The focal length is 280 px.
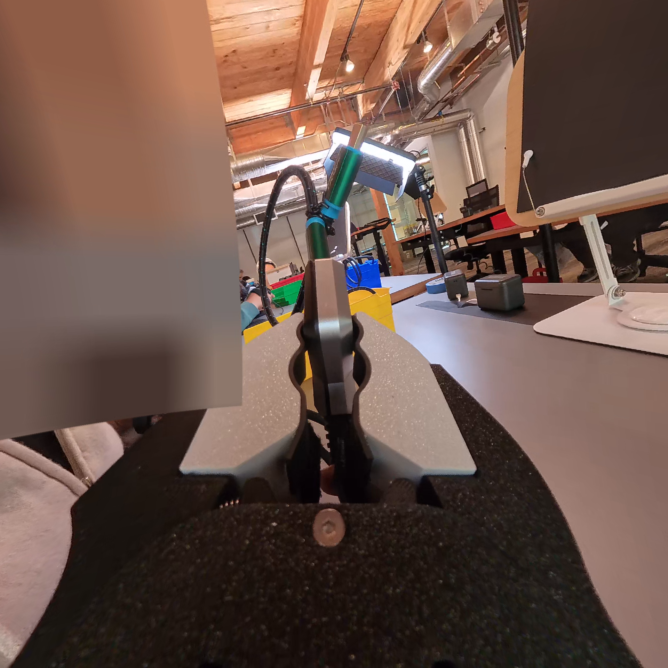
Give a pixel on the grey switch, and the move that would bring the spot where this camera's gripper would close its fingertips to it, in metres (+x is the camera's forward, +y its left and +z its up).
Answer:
(327, 325), offset (-0.040, 0.001, -0.005)

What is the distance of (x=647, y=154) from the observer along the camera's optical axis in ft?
0.891

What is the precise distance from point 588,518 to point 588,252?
245.7 cm

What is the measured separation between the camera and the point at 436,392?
84 mm

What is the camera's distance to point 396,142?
4964 millimetres

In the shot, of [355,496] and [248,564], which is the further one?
[355,496]

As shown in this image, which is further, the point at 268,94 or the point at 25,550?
the point at 268,94

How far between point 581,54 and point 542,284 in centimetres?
38.5

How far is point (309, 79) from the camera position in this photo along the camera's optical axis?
3.539 m

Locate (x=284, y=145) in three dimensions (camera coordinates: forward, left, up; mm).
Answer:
(4467, 790, 3008)

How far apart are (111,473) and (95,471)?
0.774 ft

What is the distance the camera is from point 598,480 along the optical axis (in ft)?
0.614

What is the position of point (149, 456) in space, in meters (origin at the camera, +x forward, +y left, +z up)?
(0.065, 0.043, -0.029)

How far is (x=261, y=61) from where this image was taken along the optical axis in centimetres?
349.1

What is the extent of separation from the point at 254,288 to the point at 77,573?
126.0 centimetres

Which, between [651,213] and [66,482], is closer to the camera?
[66,482]

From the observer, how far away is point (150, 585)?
0.043 m

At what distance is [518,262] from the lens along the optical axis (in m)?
2.224
